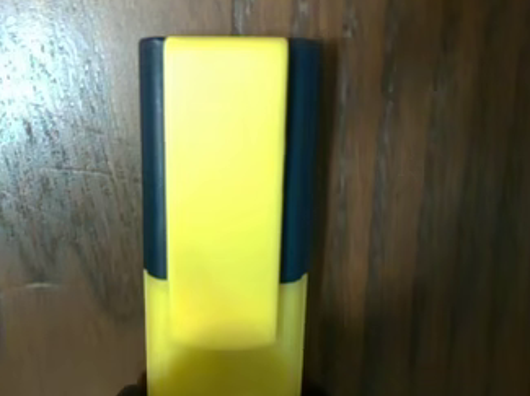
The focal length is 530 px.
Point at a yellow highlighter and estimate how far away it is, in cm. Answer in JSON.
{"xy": [227, 87], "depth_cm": 6.8}
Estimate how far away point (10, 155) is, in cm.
8.4
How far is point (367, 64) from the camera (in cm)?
7.7
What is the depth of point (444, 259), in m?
0.086
